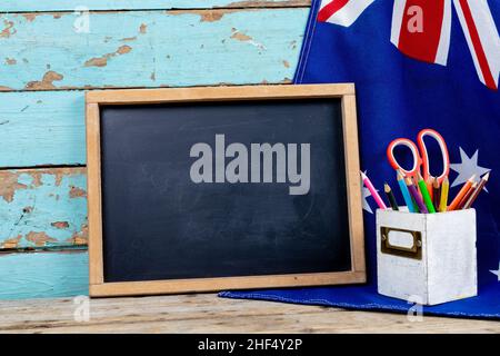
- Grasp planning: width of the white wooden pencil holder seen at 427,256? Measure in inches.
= 3.5
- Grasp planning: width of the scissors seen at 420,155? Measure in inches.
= 2.5
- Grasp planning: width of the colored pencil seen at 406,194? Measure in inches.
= 0.3
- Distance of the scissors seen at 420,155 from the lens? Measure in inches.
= 38.5
